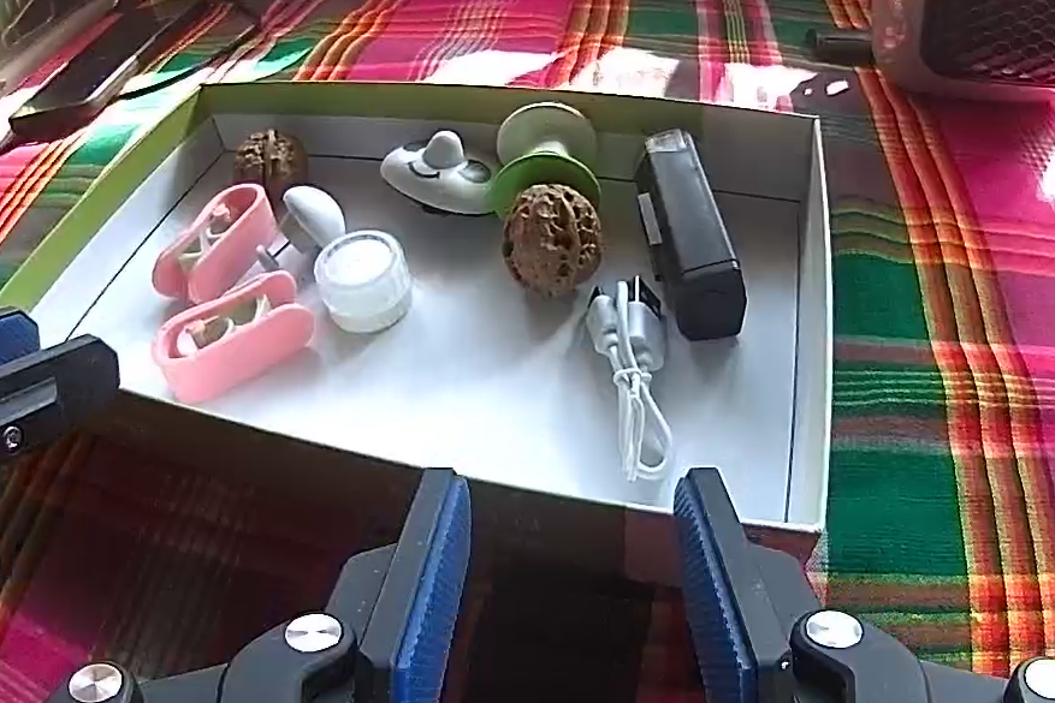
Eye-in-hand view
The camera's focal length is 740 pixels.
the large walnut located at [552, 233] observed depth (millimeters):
205
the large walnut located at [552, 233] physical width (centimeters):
2.9
